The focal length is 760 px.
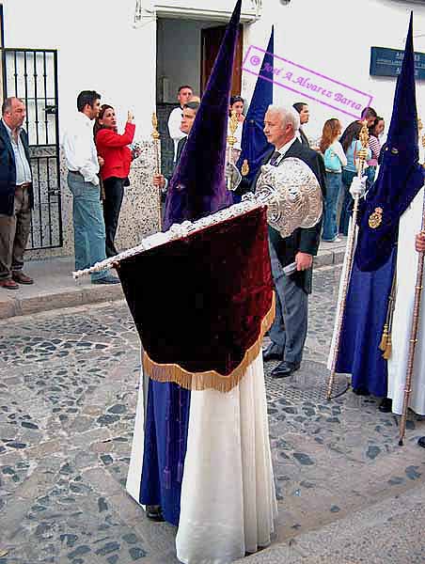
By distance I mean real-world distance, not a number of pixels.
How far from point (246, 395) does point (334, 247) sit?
7455 mm

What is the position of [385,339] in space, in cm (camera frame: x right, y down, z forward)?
(117, 39, 510)

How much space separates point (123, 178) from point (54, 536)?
5.48m

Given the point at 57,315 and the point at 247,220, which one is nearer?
the point at 247,220

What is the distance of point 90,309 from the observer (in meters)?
7.77

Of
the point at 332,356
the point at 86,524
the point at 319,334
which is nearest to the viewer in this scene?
the point at 86,524

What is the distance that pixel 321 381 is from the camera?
578cm

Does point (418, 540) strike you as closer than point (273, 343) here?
Yes

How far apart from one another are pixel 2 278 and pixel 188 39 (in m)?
7.07

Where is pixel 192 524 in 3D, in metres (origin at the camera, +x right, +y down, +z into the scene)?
(-0.09, 1.06, 3.30)

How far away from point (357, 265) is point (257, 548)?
7.89 feet

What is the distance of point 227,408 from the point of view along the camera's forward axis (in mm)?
3219

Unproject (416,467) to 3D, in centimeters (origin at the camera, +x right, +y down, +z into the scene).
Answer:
(119, 109, 444)

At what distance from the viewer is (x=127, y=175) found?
8.63m

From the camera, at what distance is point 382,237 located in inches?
200

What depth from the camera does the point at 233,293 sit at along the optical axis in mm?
3152

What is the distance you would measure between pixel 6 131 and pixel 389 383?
464 centimetres

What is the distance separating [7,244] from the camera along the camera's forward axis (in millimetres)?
7844

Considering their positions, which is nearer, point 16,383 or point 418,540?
point 418,540

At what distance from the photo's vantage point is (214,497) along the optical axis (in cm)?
327

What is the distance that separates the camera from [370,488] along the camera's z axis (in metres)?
4.20

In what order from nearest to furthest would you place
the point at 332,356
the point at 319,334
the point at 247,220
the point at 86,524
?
1. the point at 247,220
2. the point at 86,524
3. the point at 332,356
4. the point at 319,334

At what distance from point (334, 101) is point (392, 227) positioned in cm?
712
